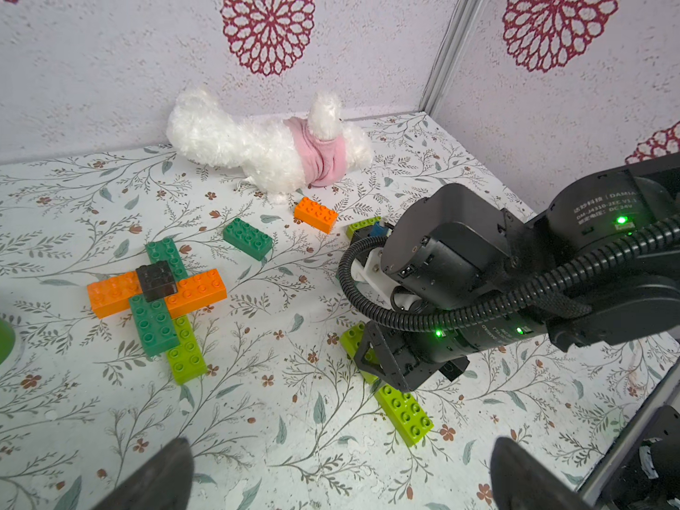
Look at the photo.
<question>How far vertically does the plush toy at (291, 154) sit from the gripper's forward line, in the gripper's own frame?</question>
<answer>up 3.0 cm</answer>
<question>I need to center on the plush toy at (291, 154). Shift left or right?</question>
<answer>left</answer>
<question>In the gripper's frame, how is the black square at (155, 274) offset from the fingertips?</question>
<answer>left 20.8 cm; down 6.5 cm; forward 24.4 cm</answer>
